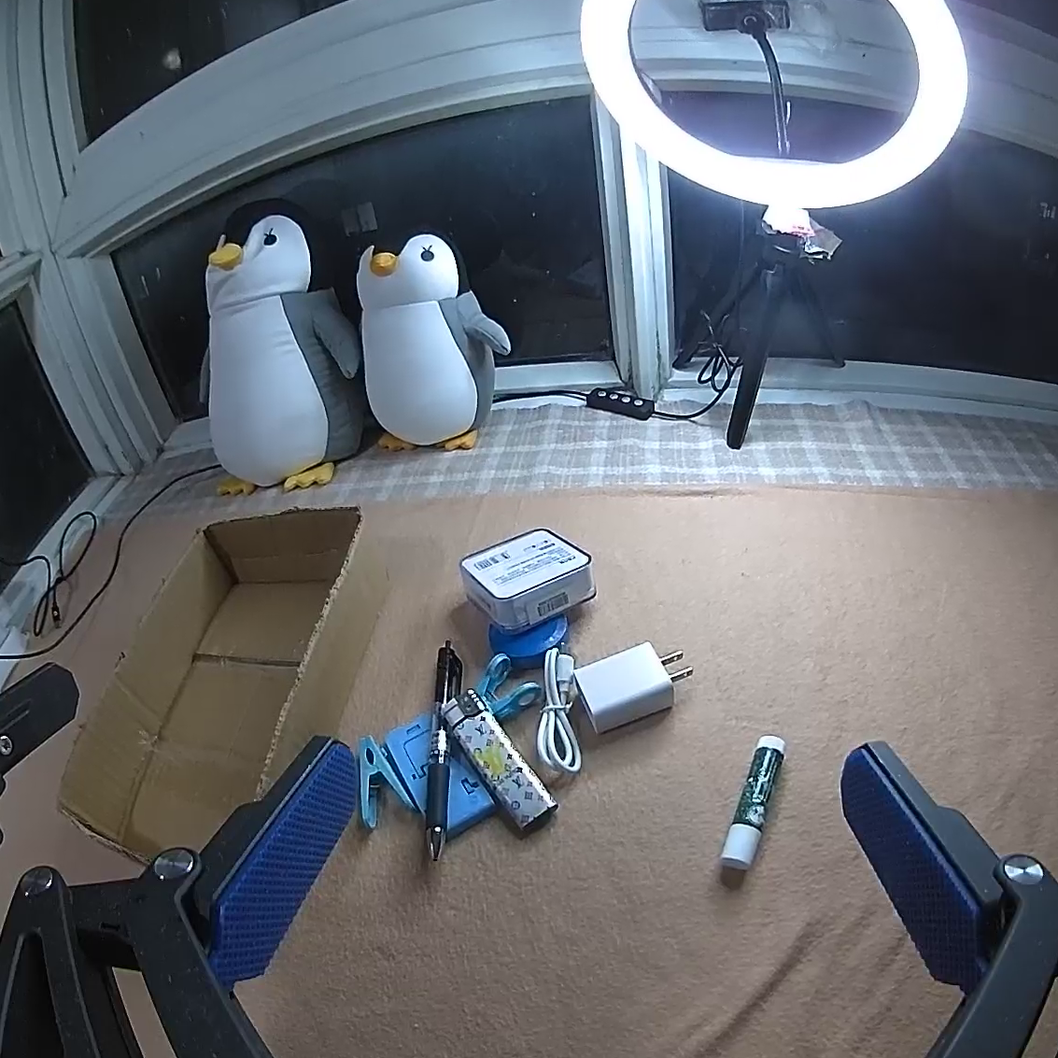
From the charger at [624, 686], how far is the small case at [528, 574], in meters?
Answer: About 0.093 m
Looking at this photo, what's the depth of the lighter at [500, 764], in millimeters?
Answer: About 282 mm
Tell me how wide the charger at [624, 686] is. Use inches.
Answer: About 1.5 in
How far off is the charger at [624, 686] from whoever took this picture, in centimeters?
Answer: About 30.1 cm
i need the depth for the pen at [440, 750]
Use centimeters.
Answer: About 29.0 cm
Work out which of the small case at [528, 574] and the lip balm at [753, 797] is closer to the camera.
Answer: The lip balm
